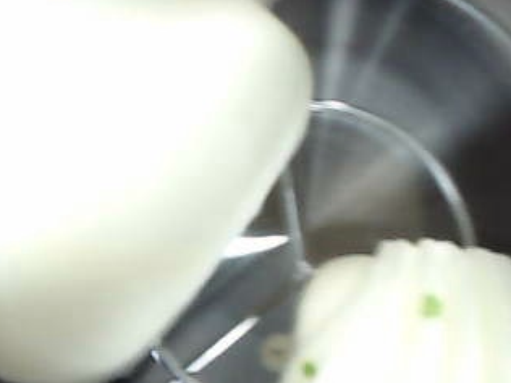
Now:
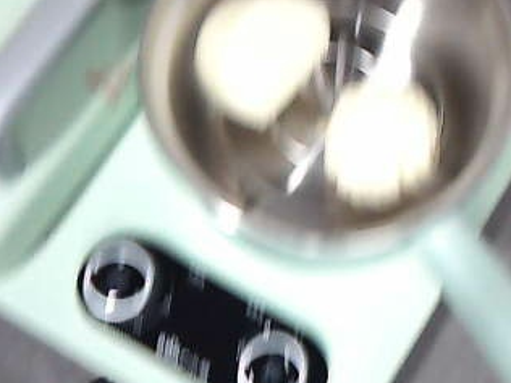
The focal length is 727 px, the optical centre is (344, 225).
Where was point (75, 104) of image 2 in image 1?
out of view
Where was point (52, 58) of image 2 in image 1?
out of view
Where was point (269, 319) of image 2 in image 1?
out of view
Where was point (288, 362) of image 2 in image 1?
out of view
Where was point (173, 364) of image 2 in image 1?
out of view
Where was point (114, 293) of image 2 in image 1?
out of view
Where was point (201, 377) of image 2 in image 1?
out of view
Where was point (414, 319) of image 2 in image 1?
out of view
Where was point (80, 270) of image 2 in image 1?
out of view
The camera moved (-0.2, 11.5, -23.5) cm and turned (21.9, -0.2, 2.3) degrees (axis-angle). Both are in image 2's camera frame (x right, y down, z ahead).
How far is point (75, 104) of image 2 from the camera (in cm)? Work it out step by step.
Same point in image 1: out of view, so can't triangulate
Estimated depth ≈ 33.9 cm
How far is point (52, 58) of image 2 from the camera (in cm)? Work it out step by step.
Same point in image 1: out of view, so can't triangulate
Estimated depth ≈ 30.8 cm
